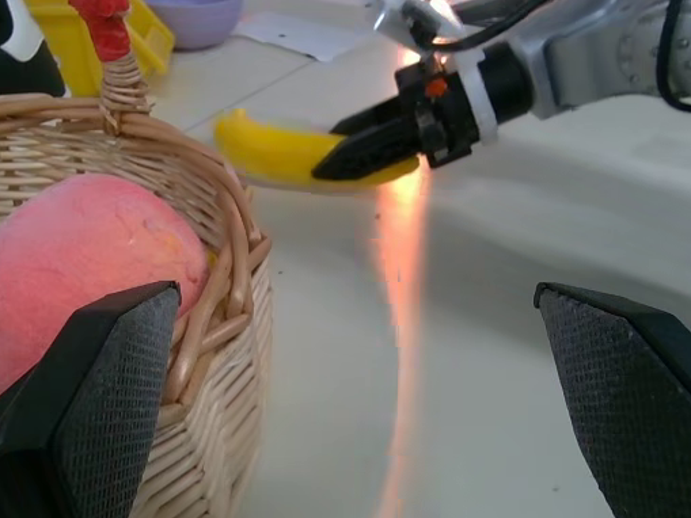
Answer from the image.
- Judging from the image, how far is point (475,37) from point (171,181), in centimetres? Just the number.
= 17.8
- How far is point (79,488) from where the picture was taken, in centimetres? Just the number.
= 6.1
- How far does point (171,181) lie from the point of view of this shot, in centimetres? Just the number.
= 22.2
